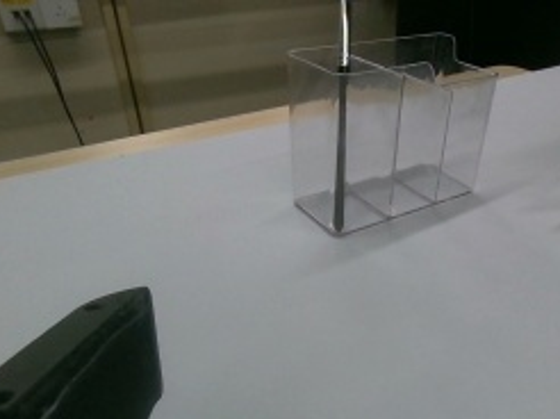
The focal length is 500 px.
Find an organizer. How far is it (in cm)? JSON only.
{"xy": [415, 112], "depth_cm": 29.4}
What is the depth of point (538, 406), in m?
0.212
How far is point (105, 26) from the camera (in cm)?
126.9
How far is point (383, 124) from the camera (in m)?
0.285
